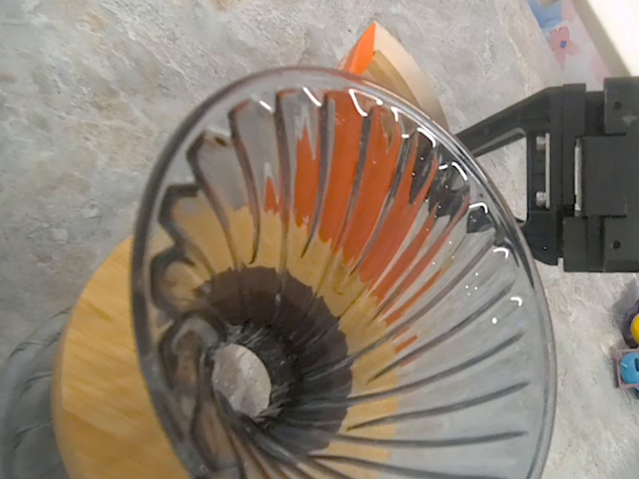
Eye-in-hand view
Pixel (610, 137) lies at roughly 19.2 cm from the camera.
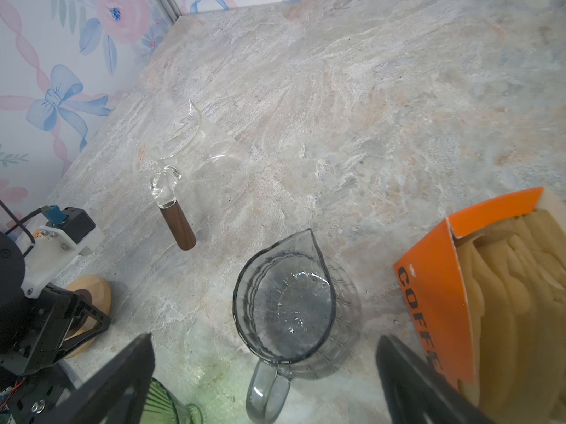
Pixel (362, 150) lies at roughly 31.4 cm from the camera.
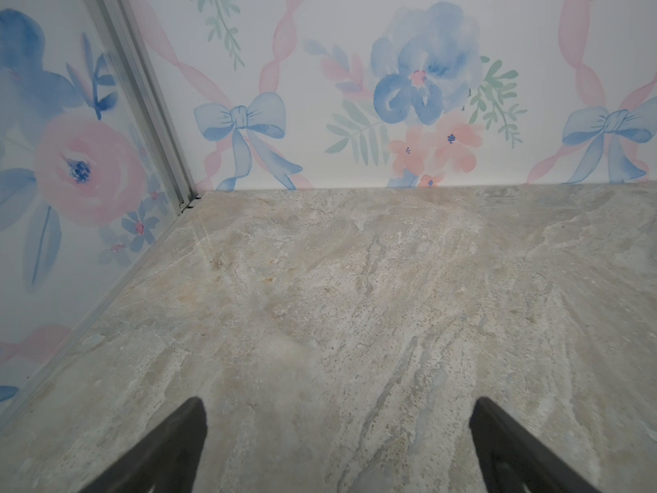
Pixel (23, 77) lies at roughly 28.9 cm from the camera.
